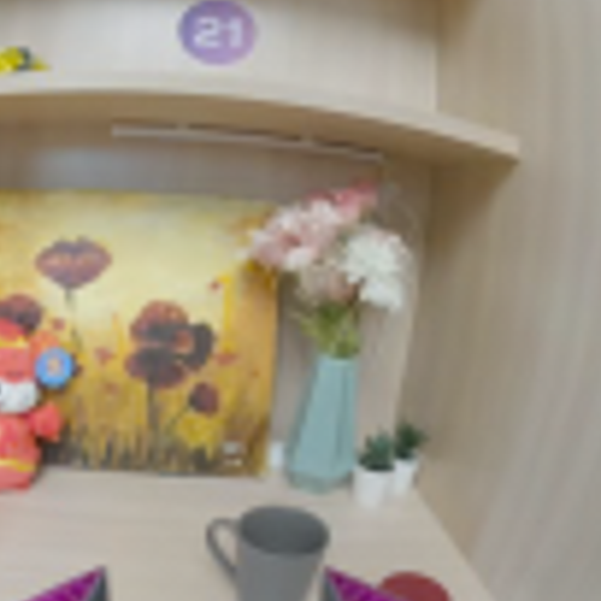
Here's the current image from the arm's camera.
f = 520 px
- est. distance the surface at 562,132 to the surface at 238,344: 511 millimetres
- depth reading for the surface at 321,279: 653 millimetres
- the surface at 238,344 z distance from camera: 719 millimetres
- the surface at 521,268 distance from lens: 569 millimetres
